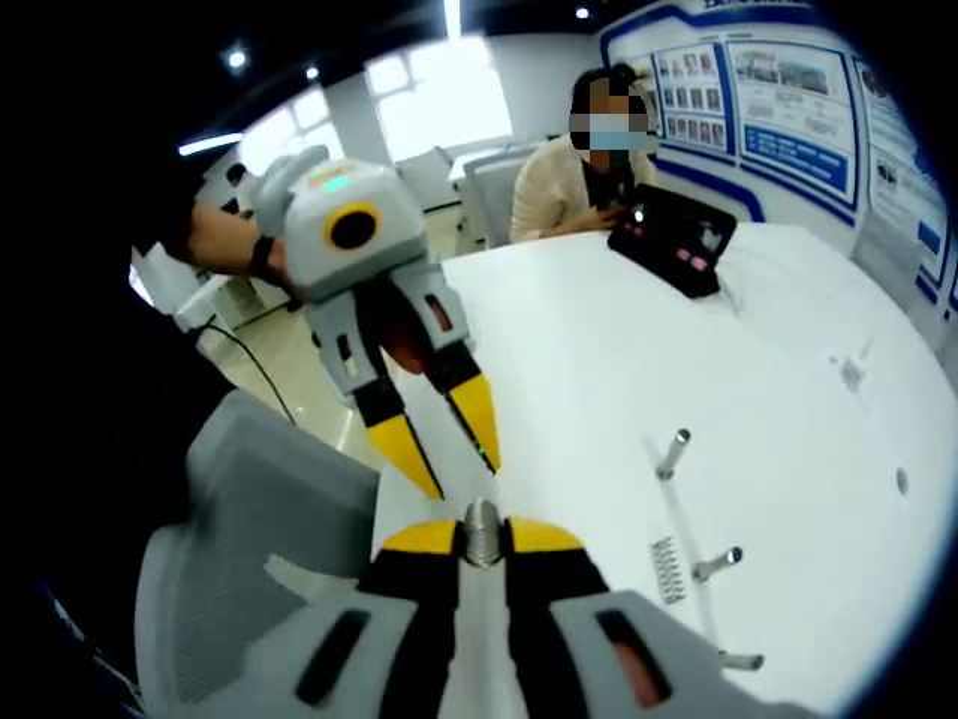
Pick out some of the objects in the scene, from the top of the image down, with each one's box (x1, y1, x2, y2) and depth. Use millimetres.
gray mesh chair: [464, 145, 536, 247], 953 mm
black electronic device: [608, 184, 736, 298], 385 mm
metal bolt: [656, 428, 690, 481], 212 mm

